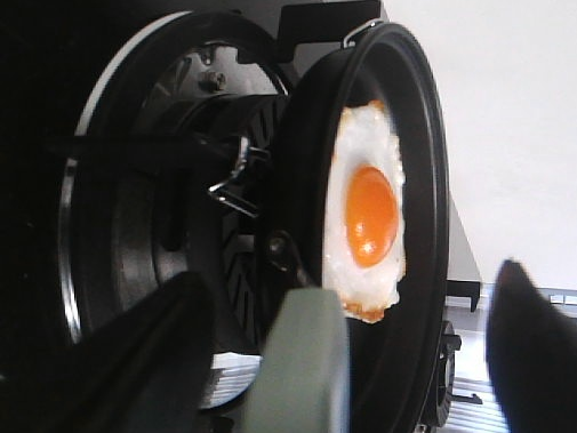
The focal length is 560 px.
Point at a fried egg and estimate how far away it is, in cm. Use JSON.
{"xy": [363, 258], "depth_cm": 22.9}
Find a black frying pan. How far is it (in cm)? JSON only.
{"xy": [394, 350], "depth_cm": 26.9}
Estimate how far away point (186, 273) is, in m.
0.103
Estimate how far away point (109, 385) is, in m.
0.073
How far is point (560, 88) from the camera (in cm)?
54.9
